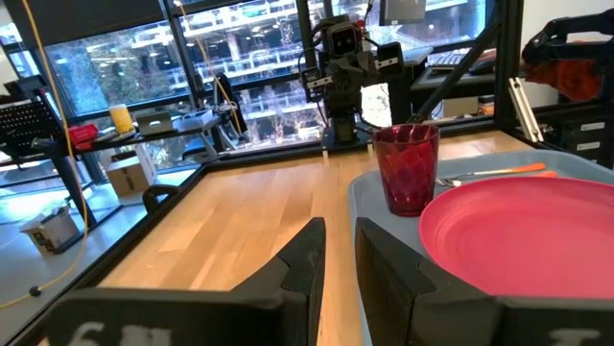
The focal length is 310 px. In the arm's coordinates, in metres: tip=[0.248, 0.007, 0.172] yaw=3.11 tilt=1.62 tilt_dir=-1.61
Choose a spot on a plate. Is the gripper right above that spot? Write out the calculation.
Plate: pixel (516, 232)
Where the gripper would land: below the image
Offset right in the image: about 0.207 m
Offset up in the image: about 0.227 m
Image right, in the arm's axes = (cos(yaw), sin(yaw)) = (cos(3.11), sin(3.11)) = (-1.000, 0.032)
Image up, in the arm's axes = (-sin(yaw), cos(yaw)) = (-0.032, -1.000)
Move = offset right * image right + offset up * image up = 0.207 * (-1.000, 0.032) + 0.227 * (-0.032, -1.000) = (-0.214, -0.220) m
Goal = tip + move = (0.248, 0.007) + (-0.214, -0.220) = (0.034, -0.213) m
Length of the move = sqrt((-0.214)^2 + (-0.220)^2) = 0.307 m
Lined up (within 0.02 m)? 0.307 >= 0.02, so no
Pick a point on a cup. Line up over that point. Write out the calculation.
Cup: pixel (408, 174)
Where the gripper would land: below the image
Offset right in the image: about 0.108 m
Offset up in the image: about 0.308 m
Image right, in the arm's axes = (cos(yaw), sin(yaw)) = (cos(3.11), sin(3.11)) = (-1.000, 0.032)
Image up, in the arm's axes = (-sin(yaw), cos(yaw)) = (-0.032, -1.000)
Move = offset right * image right + offset up * image up = 0.108 * (-1.000, 0.032) + 0.308 * (-0.032, -1.000) = (-0.118, -0.305) m
Goal = tip + move = (0.248, 0.007) + (-0.118, -0.305) = (0.130, -0.298) m
Length of the move = sqrt((-0.118)^2 + (-0.305)^2) = 0.327 m
Lined up before moving (within 0.02 m)? 0.327 >= 0.02, so no
